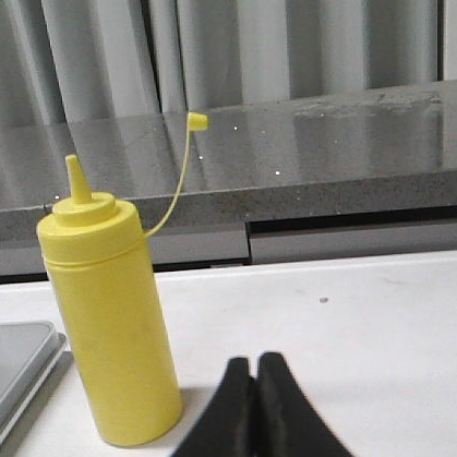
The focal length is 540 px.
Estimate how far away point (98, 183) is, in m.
0.670
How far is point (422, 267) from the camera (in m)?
0.565
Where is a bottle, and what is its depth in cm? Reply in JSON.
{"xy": [94, 242], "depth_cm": 31.1}
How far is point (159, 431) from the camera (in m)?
0.376
